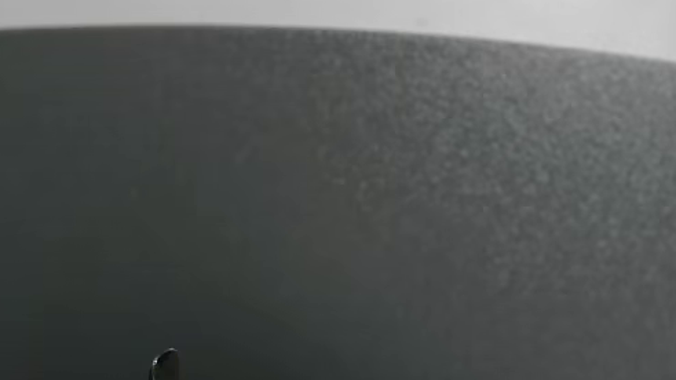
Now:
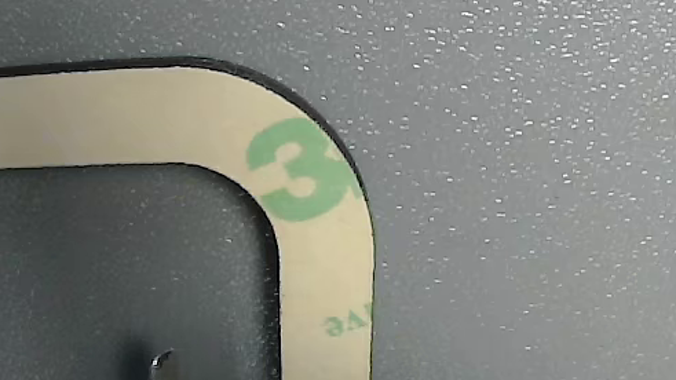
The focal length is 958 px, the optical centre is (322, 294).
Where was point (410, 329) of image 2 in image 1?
out of view
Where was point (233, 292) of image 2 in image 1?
out of view
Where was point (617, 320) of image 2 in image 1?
out of view
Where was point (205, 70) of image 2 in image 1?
out of view
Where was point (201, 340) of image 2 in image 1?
out of view
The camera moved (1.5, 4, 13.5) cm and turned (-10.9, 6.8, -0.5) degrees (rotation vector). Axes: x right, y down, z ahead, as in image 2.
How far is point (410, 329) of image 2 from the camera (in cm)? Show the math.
Same point in image 1: out of view, so can't triangulate
Estimated depth: about 12.0 cm
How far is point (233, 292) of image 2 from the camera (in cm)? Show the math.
Same point in image 1: out of view, so can't triangulate
Estimated depth: about 11.7 cm
